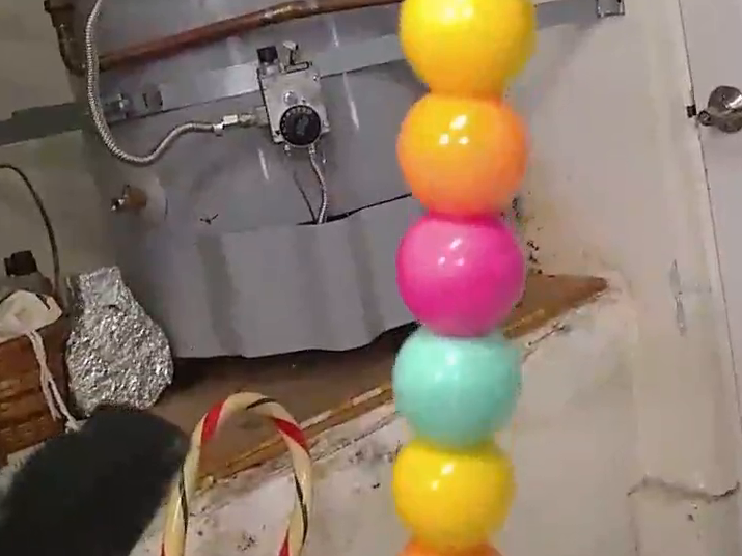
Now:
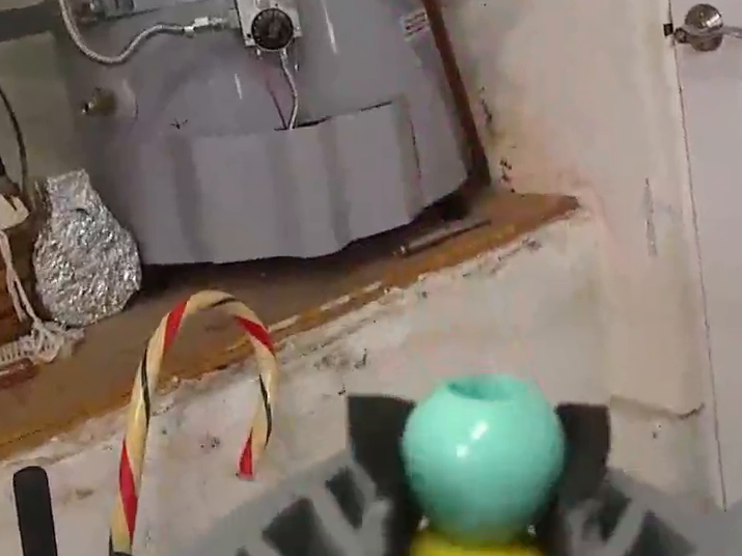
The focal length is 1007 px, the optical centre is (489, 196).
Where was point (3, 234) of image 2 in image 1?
[37, 334]
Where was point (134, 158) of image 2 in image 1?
[165, 254]
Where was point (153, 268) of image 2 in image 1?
[184, 361]
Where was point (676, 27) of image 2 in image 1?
[698, 109]
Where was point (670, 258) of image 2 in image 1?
[701, 338]
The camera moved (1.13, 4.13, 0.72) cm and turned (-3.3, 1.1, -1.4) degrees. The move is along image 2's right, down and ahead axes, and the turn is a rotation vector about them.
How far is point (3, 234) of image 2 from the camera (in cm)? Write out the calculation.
In image 1: (37, 334)
Lens distortion: too large to triangulate
Estimated depth ~ 129.3 cm
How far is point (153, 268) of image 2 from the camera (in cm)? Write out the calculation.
In image 1: (184, 361)
Lens distortion: small
Without the rotation = (184, 361) rotated by (3.3, -1.1, 1.4) degrees = (162, 295)
Parallax in y = 295 - 268 = 27 px
Pixels from centre = 295 - 196 = 99 px
Depth = (focal length * move down - pixels from centre * move ahead) / parallax = (1007 * 4.13 - 99 * 0.72) / 27 = (4158.91 - 71.28) / 27 = 4087.63 / 27 = 151.4 cm
